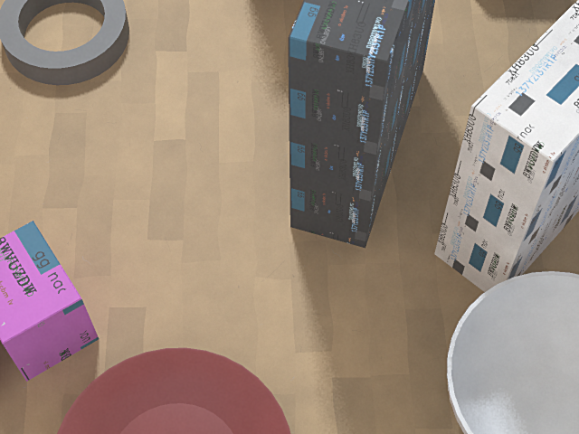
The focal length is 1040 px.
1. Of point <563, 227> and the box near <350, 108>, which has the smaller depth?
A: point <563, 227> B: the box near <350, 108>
B
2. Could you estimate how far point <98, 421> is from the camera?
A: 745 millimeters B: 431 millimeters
A
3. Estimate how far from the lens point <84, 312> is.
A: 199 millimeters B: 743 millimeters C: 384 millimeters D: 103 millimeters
B
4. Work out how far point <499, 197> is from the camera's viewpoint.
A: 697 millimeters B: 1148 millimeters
A
